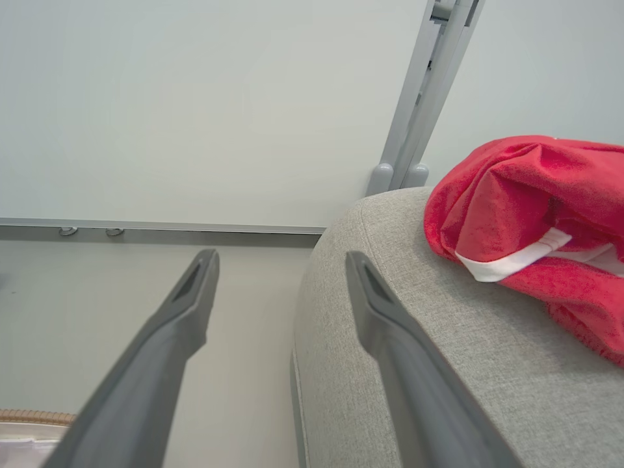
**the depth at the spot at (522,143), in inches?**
Around 7 inches.

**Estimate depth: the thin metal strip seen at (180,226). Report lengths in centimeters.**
65 centimeters, roughly.

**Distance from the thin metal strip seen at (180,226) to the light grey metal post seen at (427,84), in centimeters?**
Estimated: 53 centimeters.

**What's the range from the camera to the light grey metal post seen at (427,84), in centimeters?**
Roughly 54 centimeters.

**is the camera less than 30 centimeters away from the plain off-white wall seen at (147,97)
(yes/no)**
No

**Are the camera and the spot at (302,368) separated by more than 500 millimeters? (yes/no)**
No

